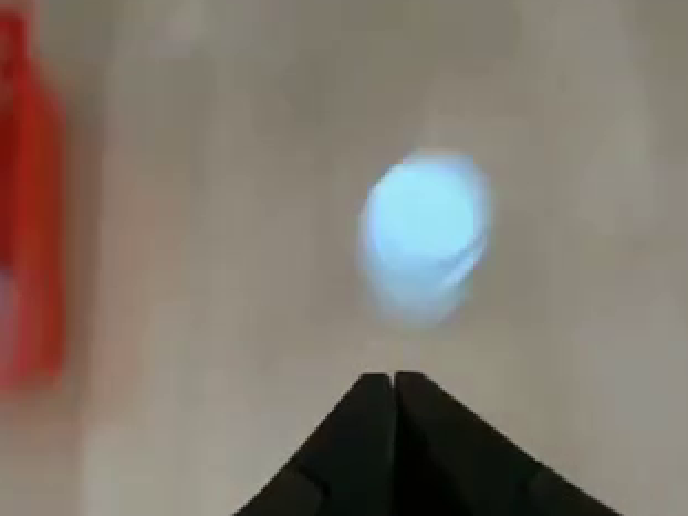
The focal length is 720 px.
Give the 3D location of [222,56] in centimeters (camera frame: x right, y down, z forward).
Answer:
(-5.6, -9.2, 32.8)

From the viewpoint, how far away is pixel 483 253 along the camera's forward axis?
0.954 ft

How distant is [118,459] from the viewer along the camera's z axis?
27.2 cm

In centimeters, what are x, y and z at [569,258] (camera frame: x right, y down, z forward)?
(8.9, 0.0, 28.9)

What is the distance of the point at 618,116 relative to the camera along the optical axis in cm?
30.7

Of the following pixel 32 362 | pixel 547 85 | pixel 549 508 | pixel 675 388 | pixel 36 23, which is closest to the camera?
pixel 549 508

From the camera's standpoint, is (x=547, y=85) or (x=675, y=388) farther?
(x=547, y=85)

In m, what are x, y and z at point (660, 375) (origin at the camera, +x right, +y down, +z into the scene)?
(0.118, 0.044, 0.272)

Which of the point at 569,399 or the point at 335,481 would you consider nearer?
the point at 335,481

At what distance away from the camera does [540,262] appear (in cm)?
28.9

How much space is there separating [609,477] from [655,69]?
171mm

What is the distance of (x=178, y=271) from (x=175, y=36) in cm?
11.5

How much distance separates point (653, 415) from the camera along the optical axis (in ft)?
0.878

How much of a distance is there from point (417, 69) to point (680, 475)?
193 mm

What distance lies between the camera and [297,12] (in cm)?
33.3

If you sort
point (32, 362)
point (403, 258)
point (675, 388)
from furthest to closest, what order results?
point (675, 388) > point (32, 362) > point (403, 258)

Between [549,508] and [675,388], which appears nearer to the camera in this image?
[549,508]

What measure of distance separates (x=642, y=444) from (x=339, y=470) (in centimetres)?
22.6

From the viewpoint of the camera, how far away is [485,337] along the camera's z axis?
0.280 meters

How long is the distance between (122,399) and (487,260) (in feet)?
0.512

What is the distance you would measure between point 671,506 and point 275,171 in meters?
0.199

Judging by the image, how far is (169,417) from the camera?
0.908ft

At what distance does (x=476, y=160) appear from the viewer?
304 mm
